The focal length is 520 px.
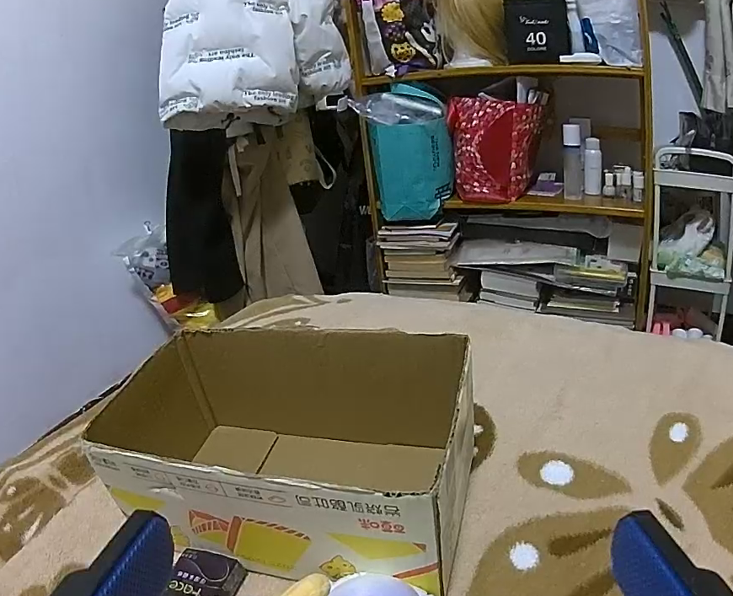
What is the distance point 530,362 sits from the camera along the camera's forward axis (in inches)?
21.04

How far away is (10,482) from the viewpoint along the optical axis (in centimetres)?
43.6

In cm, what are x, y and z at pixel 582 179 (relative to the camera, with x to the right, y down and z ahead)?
(52.3, -30.1, 118.0)

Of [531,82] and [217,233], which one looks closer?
[531,82]

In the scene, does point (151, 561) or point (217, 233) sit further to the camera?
point (217, 233)

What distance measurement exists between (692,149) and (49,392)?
165.6 centimetres

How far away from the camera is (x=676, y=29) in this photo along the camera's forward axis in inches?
41.34

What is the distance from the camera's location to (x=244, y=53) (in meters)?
0.977

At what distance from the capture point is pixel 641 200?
3.568 ft

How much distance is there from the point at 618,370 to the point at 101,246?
1.293 m

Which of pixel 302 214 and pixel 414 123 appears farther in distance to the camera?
pixel 302 214

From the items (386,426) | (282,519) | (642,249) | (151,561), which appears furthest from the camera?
(642,249)

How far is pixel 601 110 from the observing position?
1.216 m

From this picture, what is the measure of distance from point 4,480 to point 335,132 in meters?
1.226

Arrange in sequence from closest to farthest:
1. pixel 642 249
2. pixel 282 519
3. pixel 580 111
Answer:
pixel 282 519
pixel 642 249
pixel 580 111

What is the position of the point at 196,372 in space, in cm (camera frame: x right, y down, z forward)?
(-15.1, 6.3, 44.2)

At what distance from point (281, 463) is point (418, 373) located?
0.475ft

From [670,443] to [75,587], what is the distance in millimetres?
442

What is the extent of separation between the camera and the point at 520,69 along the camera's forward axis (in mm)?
1068

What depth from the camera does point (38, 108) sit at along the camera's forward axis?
107.8 centimetres

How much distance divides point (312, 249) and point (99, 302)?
24.12 inches

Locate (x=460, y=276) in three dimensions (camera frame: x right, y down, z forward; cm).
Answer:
(24.3, -5.9, 133.8)

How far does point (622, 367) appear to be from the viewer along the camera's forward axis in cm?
50.2
